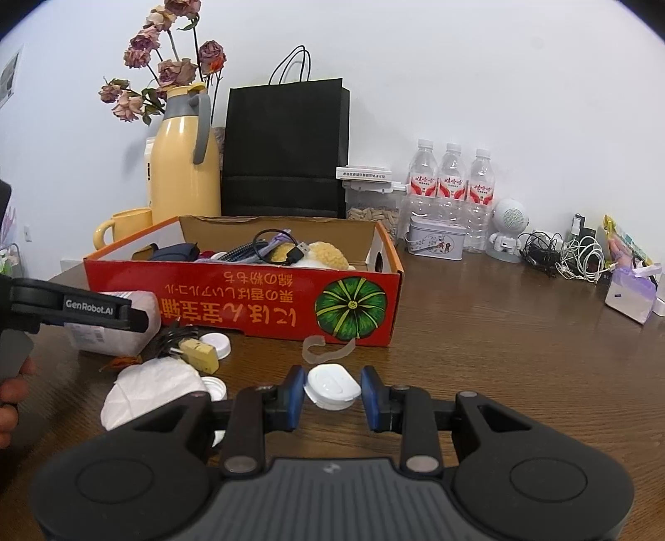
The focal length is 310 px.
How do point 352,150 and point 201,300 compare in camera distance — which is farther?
point 352,150

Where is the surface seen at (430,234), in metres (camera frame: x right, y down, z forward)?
(0.179, -0.120, 0.539)

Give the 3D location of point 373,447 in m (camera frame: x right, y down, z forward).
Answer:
(0.025, 0.090, 0.172)

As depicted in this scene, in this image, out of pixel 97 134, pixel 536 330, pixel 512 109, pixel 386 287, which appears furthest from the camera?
pixel 97 134

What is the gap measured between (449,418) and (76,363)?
0.30m

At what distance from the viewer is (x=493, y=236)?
0.61 metres

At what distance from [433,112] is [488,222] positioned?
0.27 metres

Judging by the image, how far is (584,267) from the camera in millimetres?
511

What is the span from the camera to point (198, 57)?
42.1cm

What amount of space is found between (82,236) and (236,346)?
111.9 cm

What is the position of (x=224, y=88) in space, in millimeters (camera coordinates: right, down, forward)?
(-270, -526, 605)

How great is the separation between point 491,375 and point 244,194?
22.16 inches

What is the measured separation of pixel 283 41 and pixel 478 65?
1.489 ft

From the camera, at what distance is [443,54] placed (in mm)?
489

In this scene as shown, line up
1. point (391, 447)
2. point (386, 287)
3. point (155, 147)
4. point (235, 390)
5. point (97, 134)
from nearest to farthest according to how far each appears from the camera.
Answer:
1. point (391, 447)
2. point (235, 390)
3. point (386, 287)
4. point (155, 147)
5. point (97, 134)

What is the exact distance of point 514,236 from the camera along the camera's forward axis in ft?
1.90

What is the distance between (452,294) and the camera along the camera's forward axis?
0.40 m

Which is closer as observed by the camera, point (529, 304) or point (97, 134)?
point (529, 304)

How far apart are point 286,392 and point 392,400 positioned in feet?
0.12

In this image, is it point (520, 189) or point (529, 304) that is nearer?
point (529, 304)

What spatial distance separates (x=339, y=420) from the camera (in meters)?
0.19

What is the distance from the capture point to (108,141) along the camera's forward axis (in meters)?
0.71

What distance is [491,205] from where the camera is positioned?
56.6 cm
